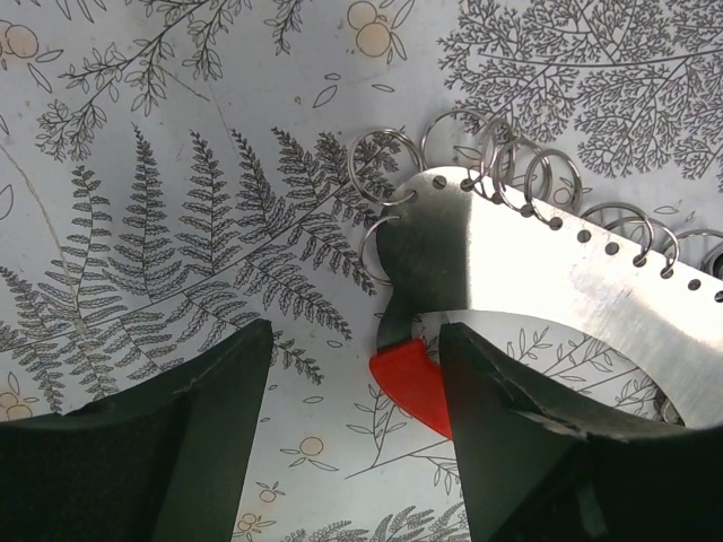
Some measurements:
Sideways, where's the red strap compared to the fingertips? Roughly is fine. Right: 17 millimetres
